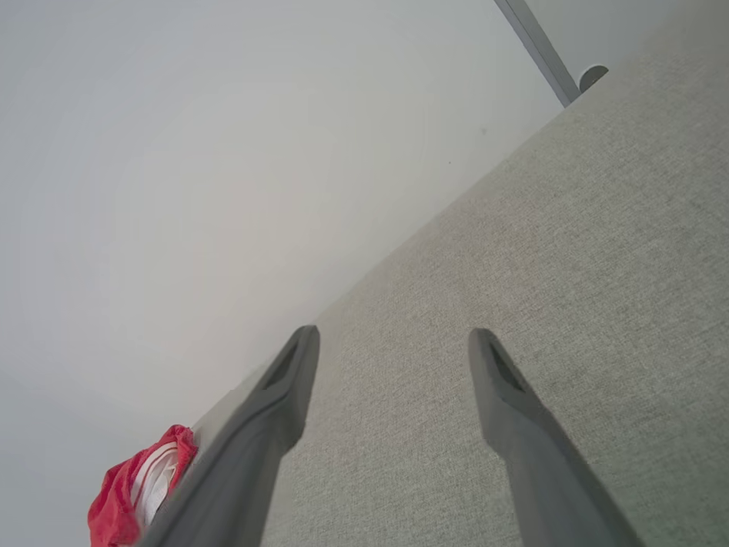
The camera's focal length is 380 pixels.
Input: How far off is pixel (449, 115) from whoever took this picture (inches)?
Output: 19.8 inches.
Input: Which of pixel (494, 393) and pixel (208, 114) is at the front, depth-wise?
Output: pixel (494, 393)
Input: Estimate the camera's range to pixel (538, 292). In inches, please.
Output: Somewhere near 8.1 inches.
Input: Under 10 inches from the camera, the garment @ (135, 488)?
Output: no
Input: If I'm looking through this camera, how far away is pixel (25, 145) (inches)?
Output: 20.8 inches or so.
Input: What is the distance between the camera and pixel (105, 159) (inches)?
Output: 21.5 inches or so.
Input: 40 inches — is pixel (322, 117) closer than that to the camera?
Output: yes
